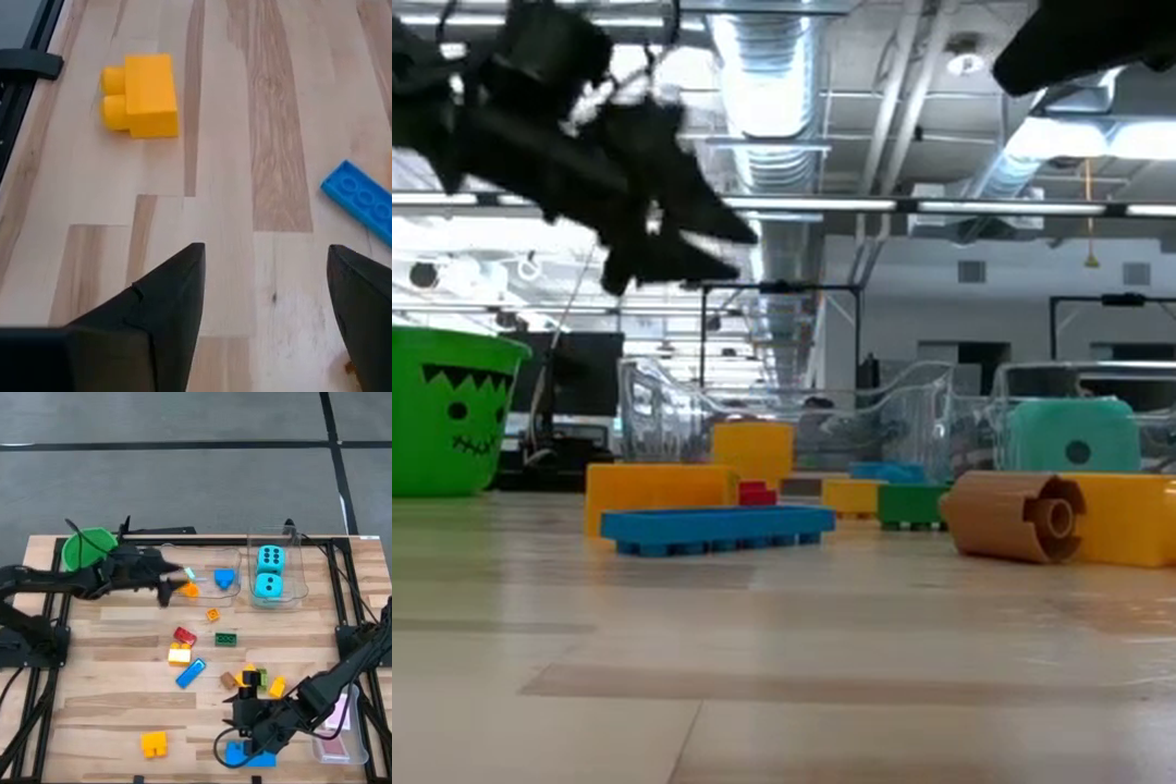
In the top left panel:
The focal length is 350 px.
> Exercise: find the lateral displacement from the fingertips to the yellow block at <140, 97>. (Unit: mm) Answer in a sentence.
The horizontal offset in the image from the tool tip to the yellow block at <140, 97> is 84 mm left.
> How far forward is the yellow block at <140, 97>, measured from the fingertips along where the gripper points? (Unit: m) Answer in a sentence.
Only counting the approach direction, the yellow block at <140, 97> is forward of the fingertip plane by 0.184 m.
